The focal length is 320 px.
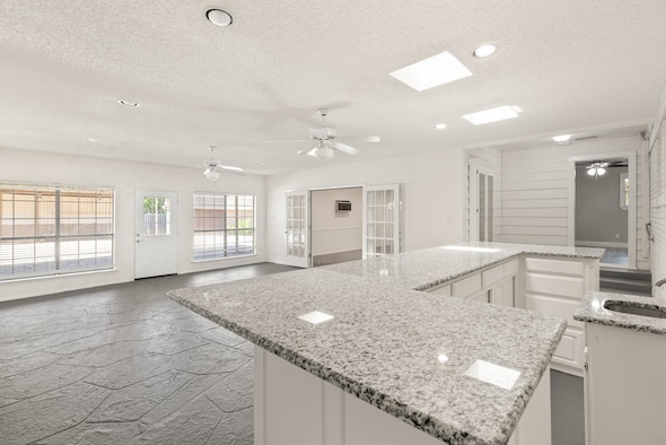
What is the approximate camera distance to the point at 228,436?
6.69 feet

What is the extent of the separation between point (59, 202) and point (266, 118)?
4.88 meters

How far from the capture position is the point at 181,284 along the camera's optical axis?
6335 mm

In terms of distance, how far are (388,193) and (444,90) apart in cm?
346

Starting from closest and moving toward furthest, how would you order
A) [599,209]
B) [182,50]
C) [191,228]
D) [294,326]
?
[294,326] < [182,50] < [191,228] < [599,209]

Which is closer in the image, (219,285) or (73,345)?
(219,285)

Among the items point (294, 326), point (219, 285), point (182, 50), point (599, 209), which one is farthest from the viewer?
point (599, 209)

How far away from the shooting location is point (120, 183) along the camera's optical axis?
646 centimetres

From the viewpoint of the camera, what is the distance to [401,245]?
604cm

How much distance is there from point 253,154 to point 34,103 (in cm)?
306

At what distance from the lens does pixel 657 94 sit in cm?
295

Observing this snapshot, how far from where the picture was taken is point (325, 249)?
9166 millimetres

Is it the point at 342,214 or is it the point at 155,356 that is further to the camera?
the point at 342,214

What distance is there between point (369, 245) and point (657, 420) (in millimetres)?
5276

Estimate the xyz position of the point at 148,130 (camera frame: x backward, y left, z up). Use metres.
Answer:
(-4.20, 2.42, 1.21)

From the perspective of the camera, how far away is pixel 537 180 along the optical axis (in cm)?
610

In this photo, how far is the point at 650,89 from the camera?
284 centimetres

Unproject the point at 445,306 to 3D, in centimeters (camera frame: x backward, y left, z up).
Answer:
(-123, -44, -33)

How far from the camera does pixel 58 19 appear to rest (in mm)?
1847

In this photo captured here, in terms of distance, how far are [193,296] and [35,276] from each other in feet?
19.9

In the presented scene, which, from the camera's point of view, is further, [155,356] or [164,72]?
[155,356]

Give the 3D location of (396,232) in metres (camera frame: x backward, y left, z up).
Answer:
(-6.05, -1.23, -0.18)

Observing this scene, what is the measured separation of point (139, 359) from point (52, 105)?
2701mm
